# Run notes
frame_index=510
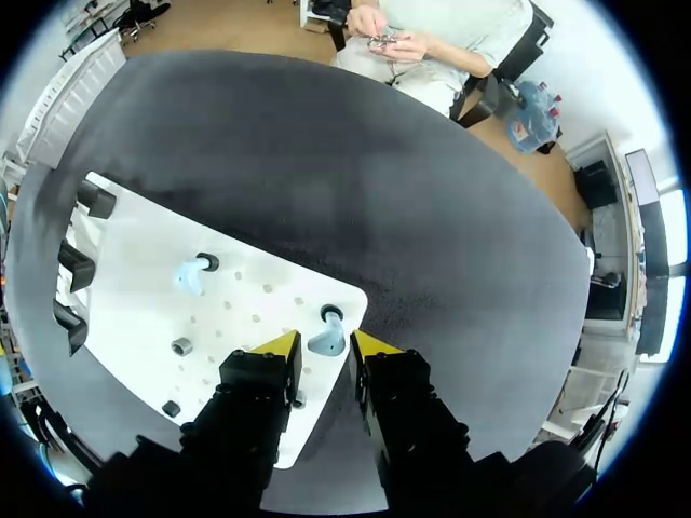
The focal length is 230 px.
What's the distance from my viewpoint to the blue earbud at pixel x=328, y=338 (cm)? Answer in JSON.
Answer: {"result_cm": 10.7}
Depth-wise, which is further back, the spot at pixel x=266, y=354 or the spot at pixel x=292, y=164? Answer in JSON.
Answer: {"result": "spot at pixel x=292, y=164"}
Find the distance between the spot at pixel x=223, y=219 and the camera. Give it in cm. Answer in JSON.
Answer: {"result_cm": 14.0}
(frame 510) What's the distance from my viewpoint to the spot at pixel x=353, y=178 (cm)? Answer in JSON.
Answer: {"result_cm": 15.3}
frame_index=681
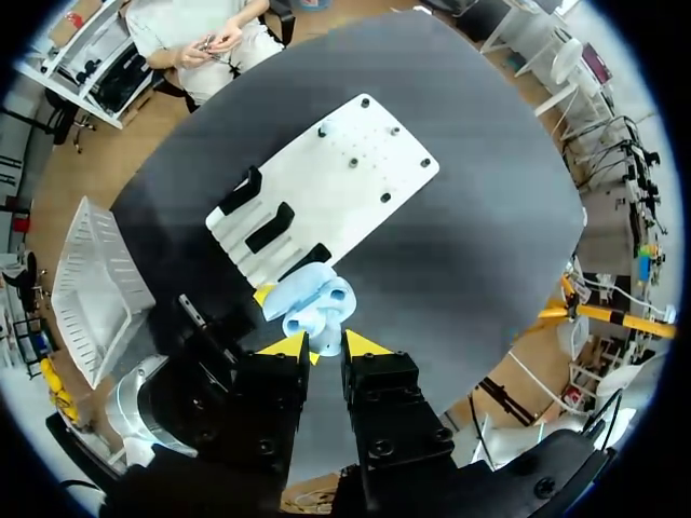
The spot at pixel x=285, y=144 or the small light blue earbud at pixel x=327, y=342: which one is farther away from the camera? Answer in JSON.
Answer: {"result": "spot at pixel x=285, y=144"}
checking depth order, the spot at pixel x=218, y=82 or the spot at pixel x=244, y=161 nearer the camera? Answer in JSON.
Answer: {"result": "spot at pixel x=244, y=161"}
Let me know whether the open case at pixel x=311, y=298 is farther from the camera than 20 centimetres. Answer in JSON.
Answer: {"result": false}
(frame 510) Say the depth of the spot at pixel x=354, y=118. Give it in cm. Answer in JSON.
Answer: {"result_cm": 16.1}
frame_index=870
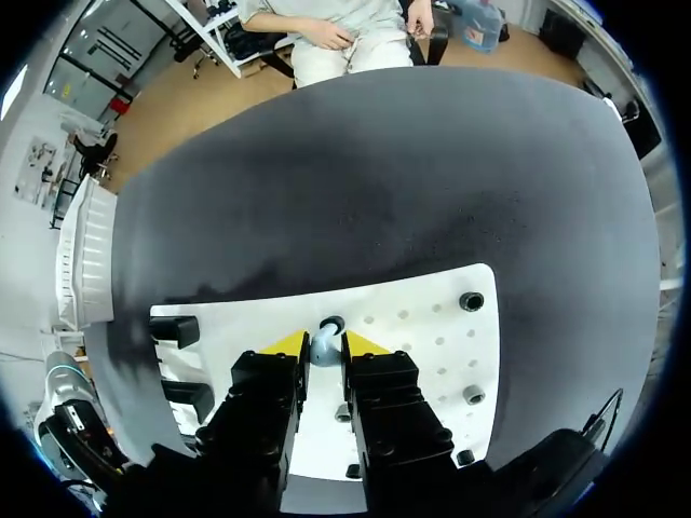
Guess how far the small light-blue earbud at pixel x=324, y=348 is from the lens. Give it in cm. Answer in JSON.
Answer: {"result_cm": 10.3}
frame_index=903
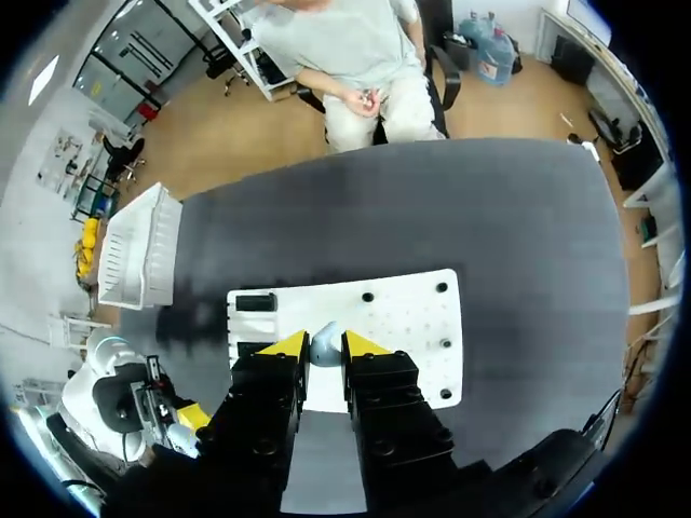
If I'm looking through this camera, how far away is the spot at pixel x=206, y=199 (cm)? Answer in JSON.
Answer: {"result_cm": 38.1}
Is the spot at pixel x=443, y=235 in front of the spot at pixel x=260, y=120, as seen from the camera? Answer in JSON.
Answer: {"result": true}
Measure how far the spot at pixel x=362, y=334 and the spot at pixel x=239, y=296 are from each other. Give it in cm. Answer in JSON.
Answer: {"result_cm": 15.8}
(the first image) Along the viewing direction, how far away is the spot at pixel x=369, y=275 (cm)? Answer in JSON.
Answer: {"result_cm": 14.6}
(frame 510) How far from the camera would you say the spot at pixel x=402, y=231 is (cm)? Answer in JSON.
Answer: {"result_cm": 15.2}
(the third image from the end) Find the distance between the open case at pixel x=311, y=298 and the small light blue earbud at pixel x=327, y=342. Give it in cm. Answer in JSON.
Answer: {"result_cm": 2.9}
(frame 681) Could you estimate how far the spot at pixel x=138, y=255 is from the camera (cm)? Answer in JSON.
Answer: {"result_cm": 28.0}
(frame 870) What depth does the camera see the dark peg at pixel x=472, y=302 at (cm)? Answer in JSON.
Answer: {"result_cm": 10.6}
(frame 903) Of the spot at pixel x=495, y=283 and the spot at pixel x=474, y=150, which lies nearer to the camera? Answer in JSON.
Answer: {"result": "spot at pixel x=495, y=283"}
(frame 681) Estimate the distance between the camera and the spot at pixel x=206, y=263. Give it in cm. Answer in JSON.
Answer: {"result_cm": 28.3}
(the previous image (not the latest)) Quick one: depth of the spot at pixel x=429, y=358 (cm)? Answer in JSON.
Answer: {"result_cm": 11.5}
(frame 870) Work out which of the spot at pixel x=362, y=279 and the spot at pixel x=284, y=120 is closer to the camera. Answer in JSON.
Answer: {"result": "spot at pixel x=362, y=279"}
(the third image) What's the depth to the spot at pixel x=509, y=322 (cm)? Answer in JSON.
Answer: {"result_cm": 10.9}
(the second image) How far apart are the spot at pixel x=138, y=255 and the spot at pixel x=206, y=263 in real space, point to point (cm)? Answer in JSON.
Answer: {"result_cm": 15.0}
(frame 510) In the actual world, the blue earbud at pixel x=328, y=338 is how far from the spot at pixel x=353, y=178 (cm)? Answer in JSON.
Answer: {"result_cm": 10.6}
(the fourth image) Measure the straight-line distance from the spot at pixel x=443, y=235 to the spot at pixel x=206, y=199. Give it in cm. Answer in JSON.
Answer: {"result_cm": 40.1}
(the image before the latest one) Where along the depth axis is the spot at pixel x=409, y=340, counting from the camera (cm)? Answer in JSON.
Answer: {"result_cm": 12.0}
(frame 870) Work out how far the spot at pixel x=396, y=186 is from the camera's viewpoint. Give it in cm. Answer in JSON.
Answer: {"result_cm": 14.1}
